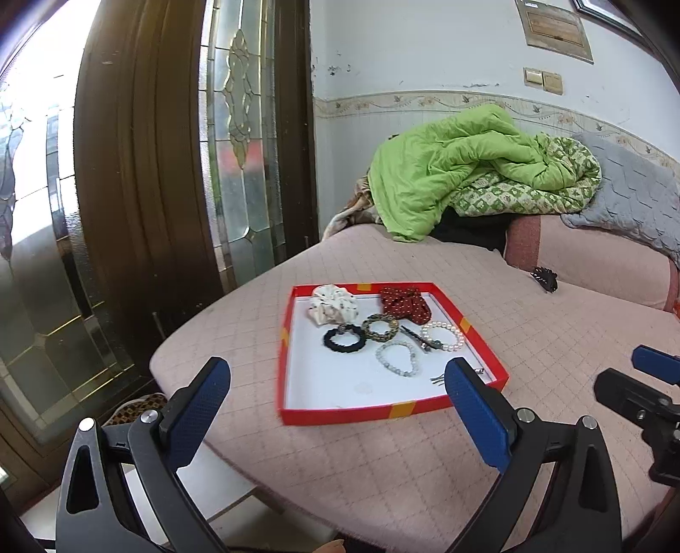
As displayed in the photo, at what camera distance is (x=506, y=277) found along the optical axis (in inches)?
22.81

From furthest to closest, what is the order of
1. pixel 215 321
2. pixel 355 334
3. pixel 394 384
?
pixel 215 321, pixel 355 334, pixel 394 384

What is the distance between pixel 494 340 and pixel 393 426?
23.5 centimetres

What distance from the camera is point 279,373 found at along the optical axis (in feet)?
0.930

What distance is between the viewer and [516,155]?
1.997ft

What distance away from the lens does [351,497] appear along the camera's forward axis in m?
0.184

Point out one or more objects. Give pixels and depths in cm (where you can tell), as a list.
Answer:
- pearl bracelet (444, 335)
- green quilt (459, 169): 71.8 cm
- wooden glass door (140, 169)
- grey quilt (628, 196)
- black scrunchie (344, 337): 36.9 cm
- leopard hair tie (380, 329)

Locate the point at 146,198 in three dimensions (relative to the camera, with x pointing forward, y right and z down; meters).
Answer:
(0.566, -0.542, -0.244)

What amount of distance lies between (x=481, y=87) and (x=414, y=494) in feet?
3.998

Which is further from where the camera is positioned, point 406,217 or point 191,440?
point 406,217

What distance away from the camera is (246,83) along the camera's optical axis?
720mm

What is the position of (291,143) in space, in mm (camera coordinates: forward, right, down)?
(1010, -203, -616)

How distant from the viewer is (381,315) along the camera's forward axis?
1.325 feet

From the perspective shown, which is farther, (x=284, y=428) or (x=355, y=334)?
(x=355, y=334)

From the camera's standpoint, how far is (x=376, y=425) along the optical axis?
24.4cm

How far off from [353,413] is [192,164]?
2.664 ft

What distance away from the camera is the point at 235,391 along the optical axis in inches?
11.68

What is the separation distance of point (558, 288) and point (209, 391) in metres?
0.770
